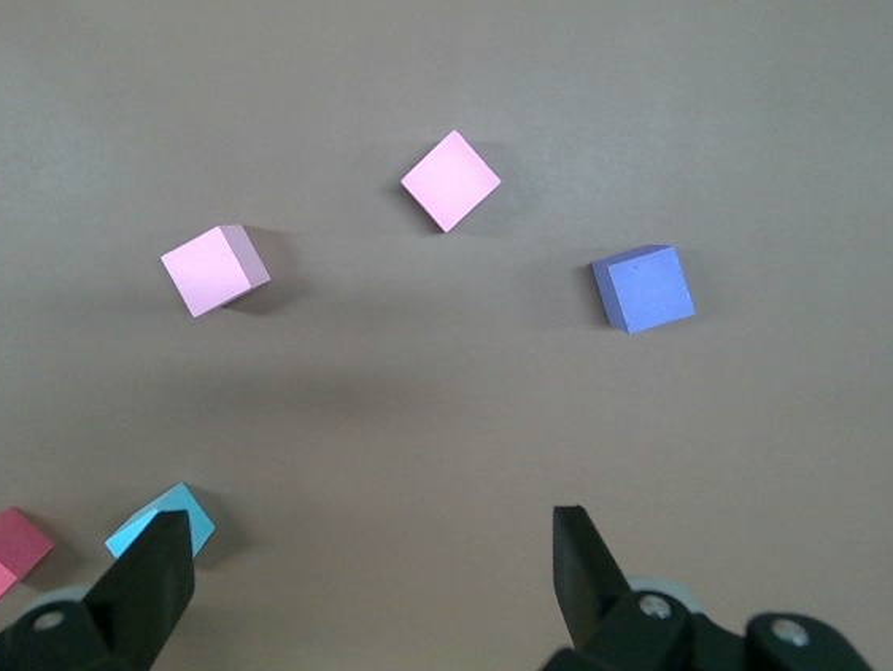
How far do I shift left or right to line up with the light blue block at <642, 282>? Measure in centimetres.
right: 20.3
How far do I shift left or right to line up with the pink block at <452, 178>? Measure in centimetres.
right: 4.4
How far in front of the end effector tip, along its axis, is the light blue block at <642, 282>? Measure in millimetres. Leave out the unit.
351
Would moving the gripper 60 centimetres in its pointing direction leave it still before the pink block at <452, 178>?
no
